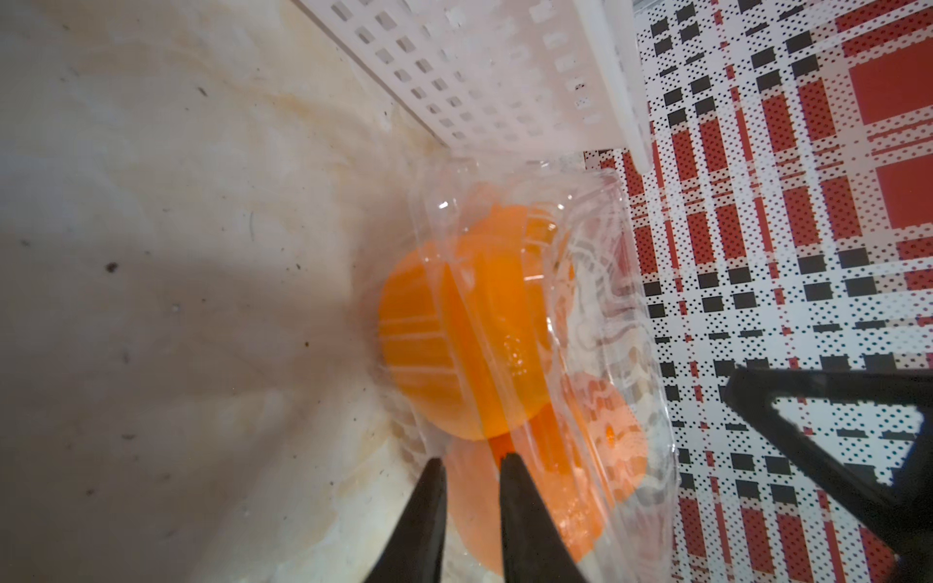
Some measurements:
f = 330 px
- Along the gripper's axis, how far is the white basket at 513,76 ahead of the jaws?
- I'd say 0.092 m.
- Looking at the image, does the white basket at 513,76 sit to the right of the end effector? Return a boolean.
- True
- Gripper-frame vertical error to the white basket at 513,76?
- You'd move 0.100 m up.
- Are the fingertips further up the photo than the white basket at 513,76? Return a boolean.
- False.
